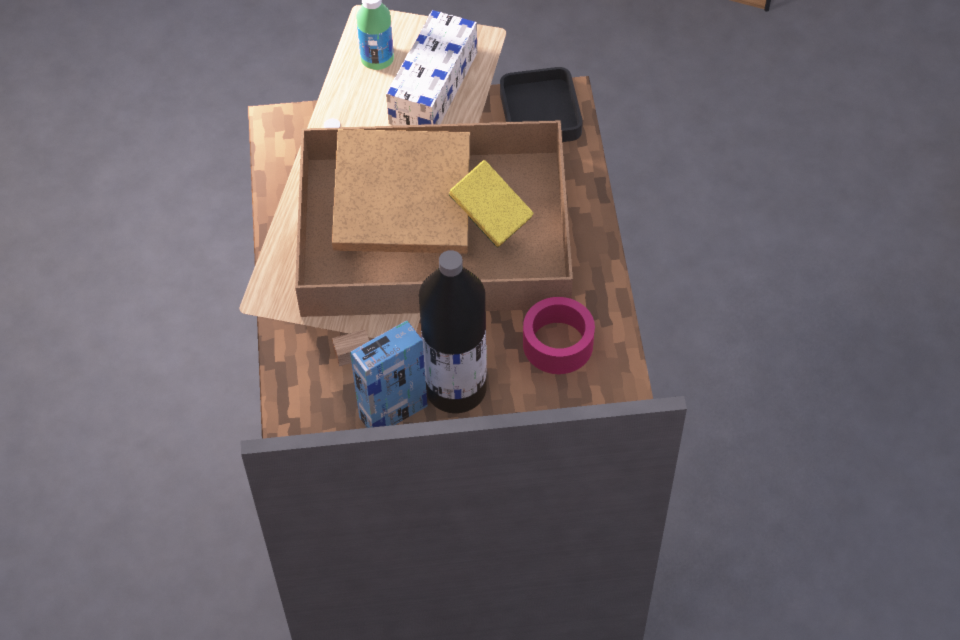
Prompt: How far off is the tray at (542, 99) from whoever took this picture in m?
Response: It's about 2.61 m away.

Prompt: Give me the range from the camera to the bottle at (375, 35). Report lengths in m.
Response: About 2.58 m.

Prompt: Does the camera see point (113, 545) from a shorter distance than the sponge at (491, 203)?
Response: no

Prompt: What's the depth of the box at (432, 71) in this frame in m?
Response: 2.55 m or so.

